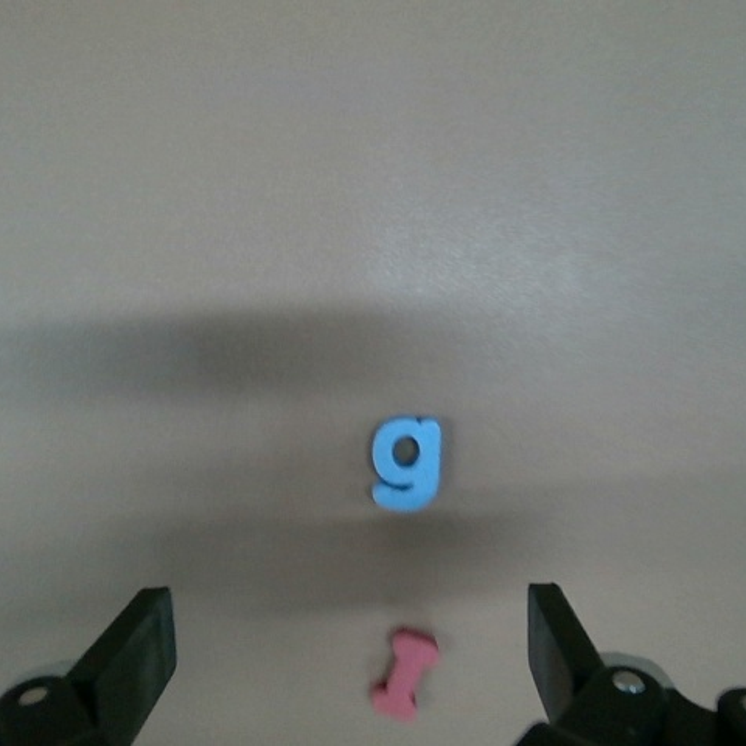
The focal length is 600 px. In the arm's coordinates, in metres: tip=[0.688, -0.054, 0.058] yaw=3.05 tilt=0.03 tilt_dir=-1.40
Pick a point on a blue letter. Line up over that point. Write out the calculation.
Blue letter: pixel (407, 488)
Spot straight below the gripper: (362, 522)
Gap right in the picture: about 0.017 m
Gap up in the picture: about 0.015 m
Picture right, in the arm's axes = (cos(yaw), sin(yaw)) = (cos(3.05), sin(3.05)) = (-0.996, 0.091)
Picture up, in the arm's axes = (-sin(yaw), cos(yaw)) = (-0.091, -0.996)
Move = gap right * picture right + gap up * picture up = 0.017 * (-0.996, 0.091) + 0.015 * (-0.091, -0.996) = (-0.018, -0.013) m
Target = tip + move = (0.688, -0.054) + (-0.018, -0.013) = (0.670, -0.067) m
Distance to move = sqrt((-0.018)^2 + (-0.013)^2) = 0.022 m
Lined up to begin with (within 0.02 m)? 0.022 >= 0.02, so no
